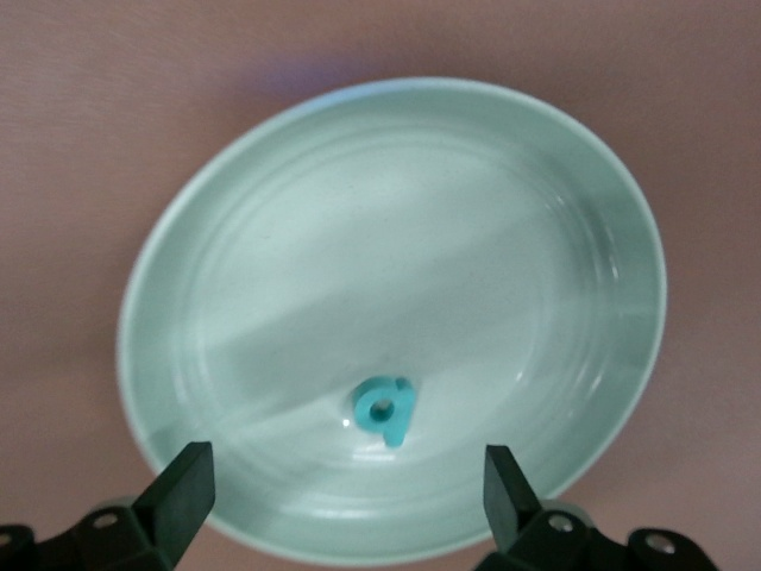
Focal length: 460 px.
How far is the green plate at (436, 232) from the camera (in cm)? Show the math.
True size ≈ 18.9 cm
Edge pixels: (151, 463), (630, 176)
Apparent size = √((630 − 151)² + (463 − 176)²) = 558 px
Distance from the camera = focal length × true size ÷ apparent size = 460 × 18.9 ÷ 558 = 15.6 cm
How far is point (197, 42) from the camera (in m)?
0.137
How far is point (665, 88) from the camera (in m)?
0.171
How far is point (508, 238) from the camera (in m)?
0.178
